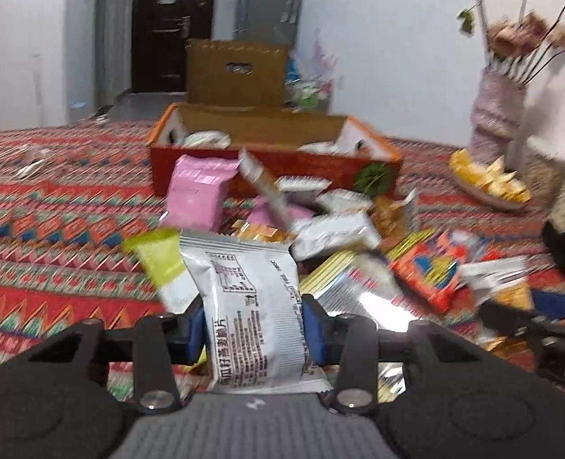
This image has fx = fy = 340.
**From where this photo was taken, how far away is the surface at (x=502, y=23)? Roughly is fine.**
Its depth is about 18in.

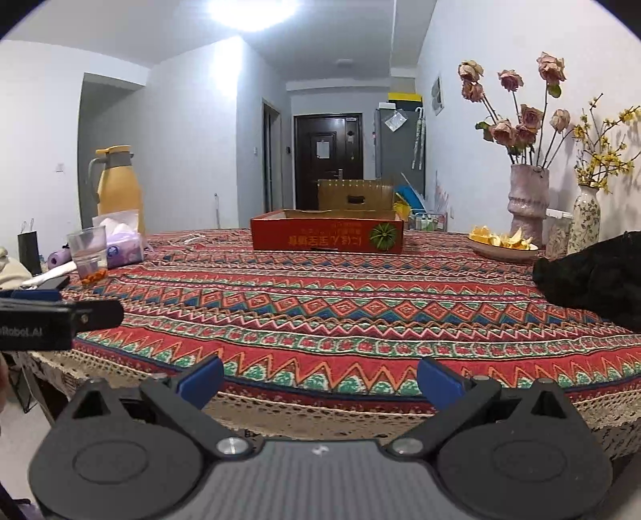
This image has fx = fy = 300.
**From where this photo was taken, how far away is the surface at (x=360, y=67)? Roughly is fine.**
Its depth is about 134in.

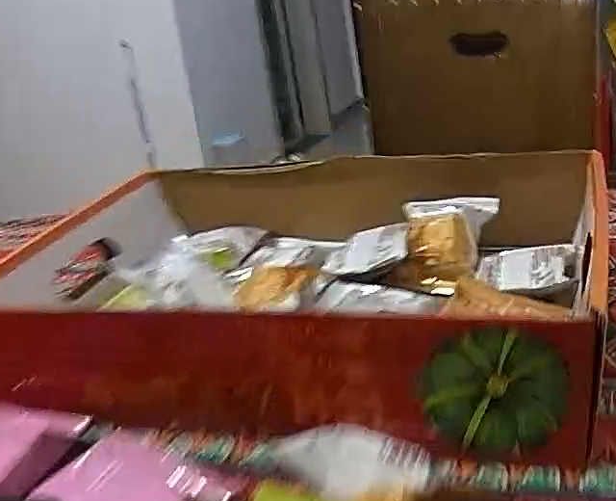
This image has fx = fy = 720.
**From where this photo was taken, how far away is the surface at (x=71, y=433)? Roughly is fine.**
Its depth is about 12in.

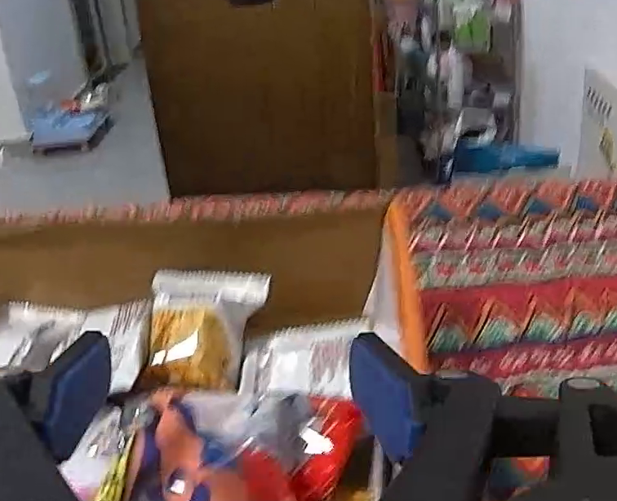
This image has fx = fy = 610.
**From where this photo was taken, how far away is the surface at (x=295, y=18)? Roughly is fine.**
Its depth is about 35in.

